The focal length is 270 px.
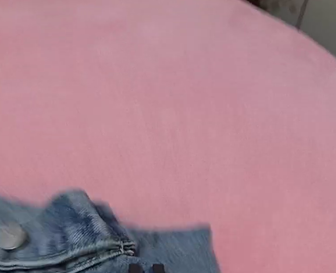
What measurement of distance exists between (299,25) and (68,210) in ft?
5.014

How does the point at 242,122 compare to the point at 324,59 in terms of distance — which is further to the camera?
the point at 324,59

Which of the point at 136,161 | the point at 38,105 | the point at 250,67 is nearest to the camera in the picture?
the point at 136,161

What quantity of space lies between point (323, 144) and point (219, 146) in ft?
0.369

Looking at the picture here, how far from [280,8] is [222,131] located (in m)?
1.531

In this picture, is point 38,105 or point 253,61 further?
point 253,61

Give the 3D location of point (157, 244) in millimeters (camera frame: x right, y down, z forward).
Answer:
(-5, 55, 130)

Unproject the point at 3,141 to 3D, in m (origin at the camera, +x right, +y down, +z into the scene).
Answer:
(-0.133, -0.002, 0.194)

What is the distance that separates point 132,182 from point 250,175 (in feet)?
0.275

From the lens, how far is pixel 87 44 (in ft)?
1.128

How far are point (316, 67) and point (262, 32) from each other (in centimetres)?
12.7

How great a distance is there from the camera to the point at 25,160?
0.181 meters

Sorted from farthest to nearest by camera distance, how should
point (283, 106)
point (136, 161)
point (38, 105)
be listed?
point (283, 106)
point (38, 105)
point (136, 161)

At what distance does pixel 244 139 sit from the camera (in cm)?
21.8

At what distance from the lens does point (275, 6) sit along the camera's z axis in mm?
1427

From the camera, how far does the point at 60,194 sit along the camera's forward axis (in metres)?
0.148

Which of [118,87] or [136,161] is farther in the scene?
[118,87]

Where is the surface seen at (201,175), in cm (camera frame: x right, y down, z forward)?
(2.3, 2.6, 18.3)

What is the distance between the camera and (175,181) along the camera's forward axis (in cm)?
17.8

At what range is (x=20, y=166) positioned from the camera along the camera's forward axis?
175 mm

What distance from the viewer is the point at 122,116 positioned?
0.225m

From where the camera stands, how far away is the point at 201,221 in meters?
0.154

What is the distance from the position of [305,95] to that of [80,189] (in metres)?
0.278
